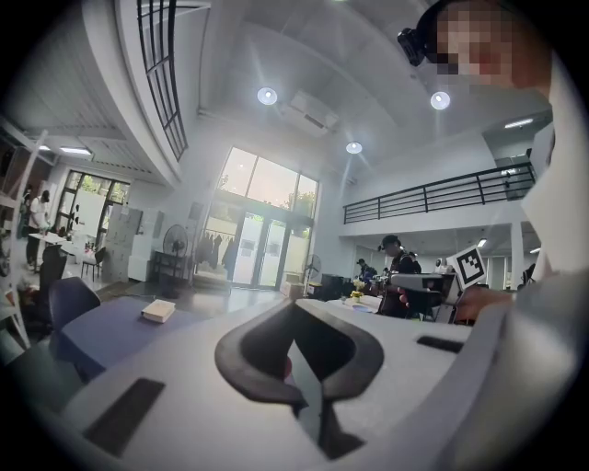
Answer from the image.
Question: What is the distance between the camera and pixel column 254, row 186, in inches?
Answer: Approx. 241.2in

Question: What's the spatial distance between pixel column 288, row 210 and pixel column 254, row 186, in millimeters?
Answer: Approx. 2004mm

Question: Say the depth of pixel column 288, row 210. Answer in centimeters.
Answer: Approx. 687.1cm

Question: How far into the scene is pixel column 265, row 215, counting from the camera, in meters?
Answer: Approx. 6.274m

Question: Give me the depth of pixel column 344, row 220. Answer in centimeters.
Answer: Approx. 778.6cm

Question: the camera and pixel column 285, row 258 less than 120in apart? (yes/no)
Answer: No

